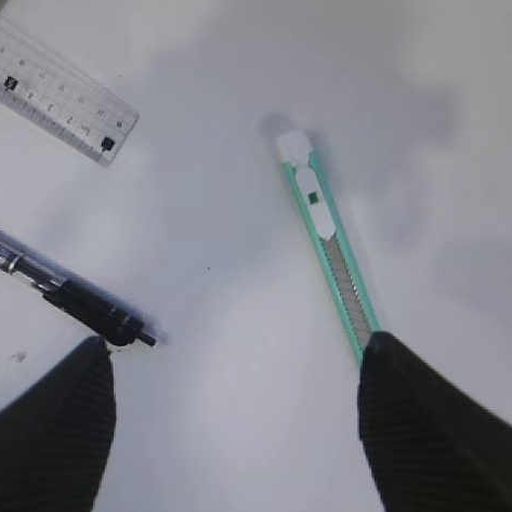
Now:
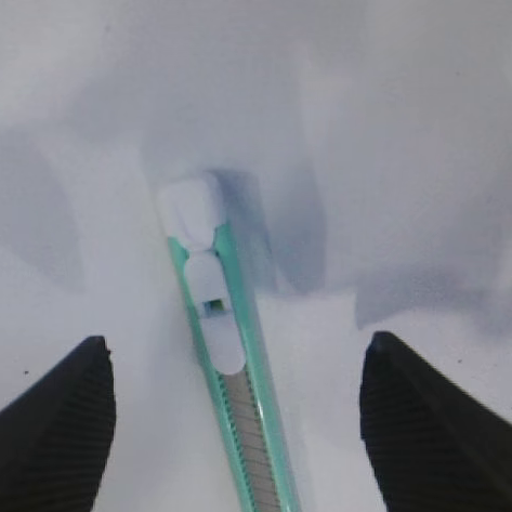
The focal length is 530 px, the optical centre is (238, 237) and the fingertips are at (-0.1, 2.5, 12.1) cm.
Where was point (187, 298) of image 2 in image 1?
[298, 193]
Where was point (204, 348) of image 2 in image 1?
[310, 223]
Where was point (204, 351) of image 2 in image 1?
[310, 225]
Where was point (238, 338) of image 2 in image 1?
[330, 216]
